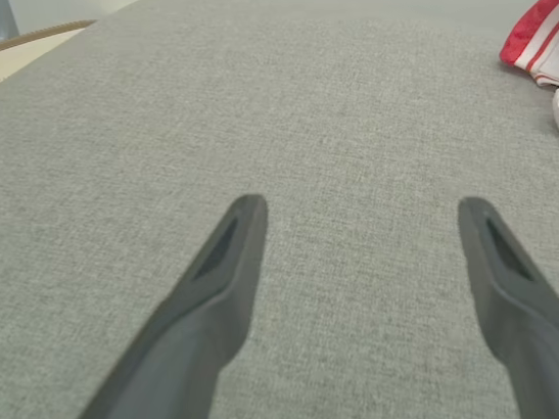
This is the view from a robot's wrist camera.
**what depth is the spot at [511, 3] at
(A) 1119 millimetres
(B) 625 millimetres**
(B) 625 millimetres

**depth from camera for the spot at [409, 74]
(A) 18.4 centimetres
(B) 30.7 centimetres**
(B) 30.7 centimetres

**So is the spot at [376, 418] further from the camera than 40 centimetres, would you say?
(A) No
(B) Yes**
(A) No

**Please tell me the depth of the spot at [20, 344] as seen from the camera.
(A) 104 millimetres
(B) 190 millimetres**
(B) 190 millimetres

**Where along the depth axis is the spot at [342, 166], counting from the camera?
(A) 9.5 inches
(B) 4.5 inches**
(A) 9.5 inches

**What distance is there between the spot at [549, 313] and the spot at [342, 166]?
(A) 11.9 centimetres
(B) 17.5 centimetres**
(B) 17.5 centimetres

